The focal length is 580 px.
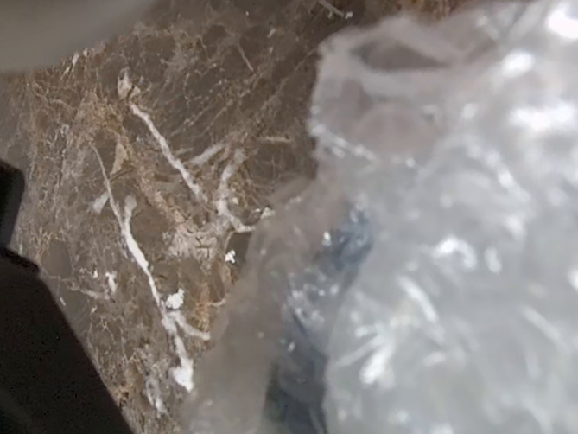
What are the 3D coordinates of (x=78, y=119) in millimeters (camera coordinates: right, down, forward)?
(-110, -49, 342)

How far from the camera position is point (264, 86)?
22.3 centimetres

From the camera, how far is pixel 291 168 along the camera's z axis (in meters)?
0.20

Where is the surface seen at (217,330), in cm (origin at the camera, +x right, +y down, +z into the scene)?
(-2.4, 3.9, 21.7)

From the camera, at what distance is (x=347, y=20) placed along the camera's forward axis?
0.20 m

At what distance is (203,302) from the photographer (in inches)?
8.94

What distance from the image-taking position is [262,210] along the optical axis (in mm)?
211

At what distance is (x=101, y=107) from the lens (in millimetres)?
323

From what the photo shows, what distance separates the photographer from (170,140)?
26.6cm

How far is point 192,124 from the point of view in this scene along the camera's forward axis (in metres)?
0.26

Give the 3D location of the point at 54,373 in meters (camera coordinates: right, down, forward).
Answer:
(-0.034, 0.022, 0.094)

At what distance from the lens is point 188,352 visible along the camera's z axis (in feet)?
0.75
